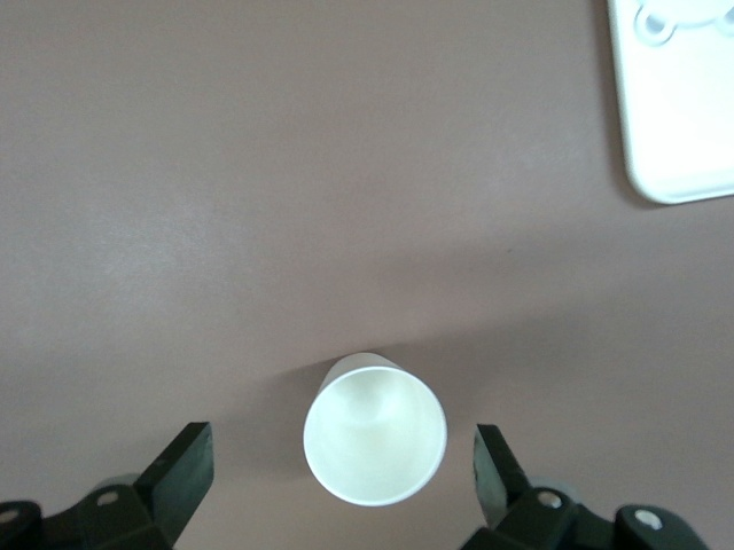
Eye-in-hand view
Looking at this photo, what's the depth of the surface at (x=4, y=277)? 294 millimetres
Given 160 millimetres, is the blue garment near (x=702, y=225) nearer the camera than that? I don't see the blue garment anywhere in the frame.
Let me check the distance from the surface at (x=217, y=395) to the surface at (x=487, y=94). 288 millimetres
